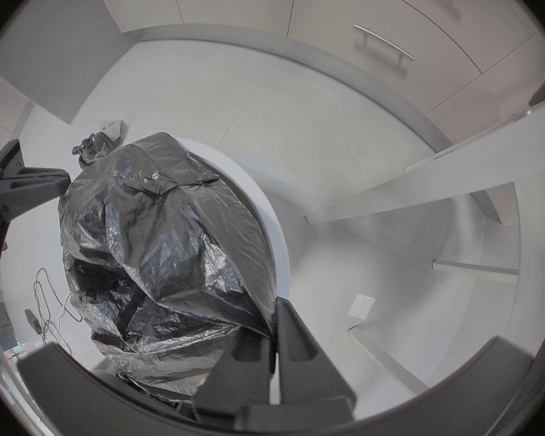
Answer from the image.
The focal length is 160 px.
From the viewpoint of this photo, the point at (334, 274) is 13.9 inches away.
The 3D distance between the point at (382, 86) and the point at (332, 119) comes to 7.1 inches.
Seen from the camera, the point at (377, 92) lies at a depth of 13.9 inches.
The distance between the lens and the point at (312, 209) is 14.3 inches.
The distance between the lens and the point at (368, 87) is 13.8 inches.
